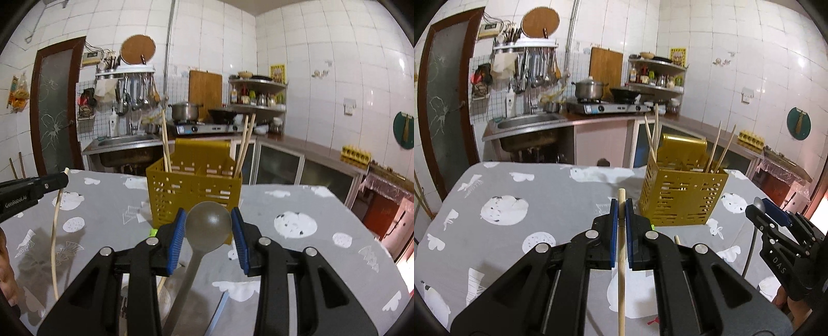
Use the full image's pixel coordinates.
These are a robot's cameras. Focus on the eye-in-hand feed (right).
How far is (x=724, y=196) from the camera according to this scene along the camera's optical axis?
0.402m

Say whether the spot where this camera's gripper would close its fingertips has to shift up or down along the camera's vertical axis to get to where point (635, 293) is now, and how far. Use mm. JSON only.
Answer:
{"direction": "down", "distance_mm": 148}

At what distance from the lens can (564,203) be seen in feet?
1.061

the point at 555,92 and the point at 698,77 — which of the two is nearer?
the point at 555,92

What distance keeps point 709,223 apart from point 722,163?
1149 millimetres

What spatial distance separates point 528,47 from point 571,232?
4.690 feet

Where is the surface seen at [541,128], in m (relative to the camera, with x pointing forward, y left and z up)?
(0.860, 0.473, 0.214)

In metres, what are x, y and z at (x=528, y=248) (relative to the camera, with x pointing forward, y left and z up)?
(0.208, 0.156, -0.140)

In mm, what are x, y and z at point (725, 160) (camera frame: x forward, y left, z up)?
(1179, -904, 36)

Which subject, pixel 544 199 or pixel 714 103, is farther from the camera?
pixel 714 103

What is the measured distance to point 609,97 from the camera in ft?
5.206

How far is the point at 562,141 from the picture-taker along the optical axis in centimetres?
113.6

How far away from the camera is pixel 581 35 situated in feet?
3.882

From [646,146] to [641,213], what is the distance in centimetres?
139.4

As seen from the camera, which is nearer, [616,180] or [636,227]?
[636,227]

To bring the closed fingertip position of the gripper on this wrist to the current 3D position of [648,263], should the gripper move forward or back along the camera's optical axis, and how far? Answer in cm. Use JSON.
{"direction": "back", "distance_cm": 7.1}

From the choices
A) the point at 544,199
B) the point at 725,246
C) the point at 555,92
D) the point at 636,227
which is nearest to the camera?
the point at 636,227

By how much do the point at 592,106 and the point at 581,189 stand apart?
0.901m

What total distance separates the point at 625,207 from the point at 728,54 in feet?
6.834

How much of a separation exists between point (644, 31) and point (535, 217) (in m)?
2.394

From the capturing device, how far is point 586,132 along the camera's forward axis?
114.4 cm

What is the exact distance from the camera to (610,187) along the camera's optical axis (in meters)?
0.394

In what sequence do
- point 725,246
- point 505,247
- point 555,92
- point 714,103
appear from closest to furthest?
1. point 505,247
2. point 725,246
3. point 555,92
4. point 714,103

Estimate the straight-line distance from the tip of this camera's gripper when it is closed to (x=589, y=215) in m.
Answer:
0.198

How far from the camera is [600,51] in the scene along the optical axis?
1.388 m

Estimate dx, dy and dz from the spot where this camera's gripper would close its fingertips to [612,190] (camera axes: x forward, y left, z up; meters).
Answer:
(0.256, 0.021, -0.027)

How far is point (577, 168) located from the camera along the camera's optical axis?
446mm
